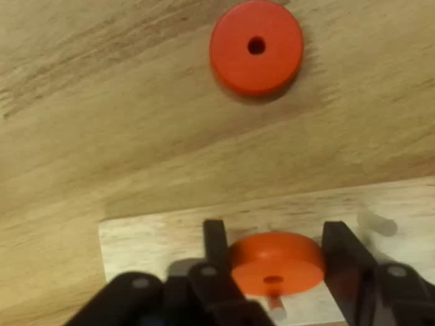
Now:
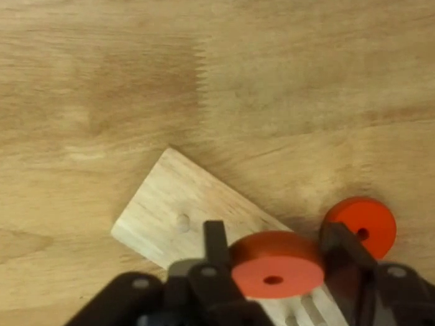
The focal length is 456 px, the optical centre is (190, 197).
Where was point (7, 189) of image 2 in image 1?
out of view
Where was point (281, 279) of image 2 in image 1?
moved
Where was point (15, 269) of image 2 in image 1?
out of view
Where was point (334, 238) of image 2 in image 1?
on the gripper
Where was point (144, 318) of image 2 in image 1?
on the gripper
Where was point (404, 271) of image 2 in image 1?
on the gripper
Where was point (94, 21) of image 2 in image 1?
out of view
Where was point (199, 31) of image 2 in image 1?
out of view
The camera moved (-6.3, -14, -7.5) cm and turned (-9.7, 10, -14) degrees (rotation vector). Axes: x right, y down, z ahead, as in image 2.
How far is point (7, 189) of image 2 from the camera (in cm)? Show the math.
Match in image 1: out of view, so can't triangulate
Estimated depth: about 23.0 cm
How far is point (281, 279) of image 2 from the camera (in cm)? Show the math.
Match in image 1: it moved, so can't triangulate
Estimated depth: about 16.8 cm
